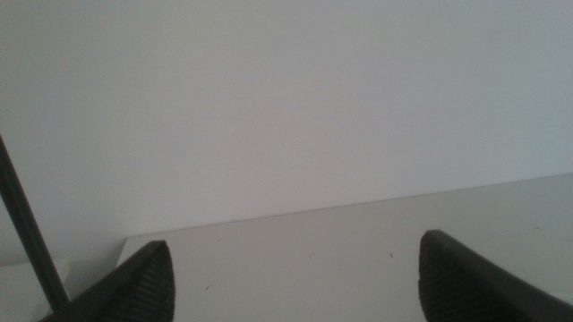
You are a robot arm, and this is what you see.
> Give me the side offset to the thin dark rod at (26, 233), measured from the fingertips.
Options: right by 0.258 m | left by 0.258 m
left by 0.258 m
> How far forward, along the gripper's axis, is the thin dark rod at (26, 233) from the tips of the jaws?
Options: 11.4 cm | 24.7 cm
24.7 cm
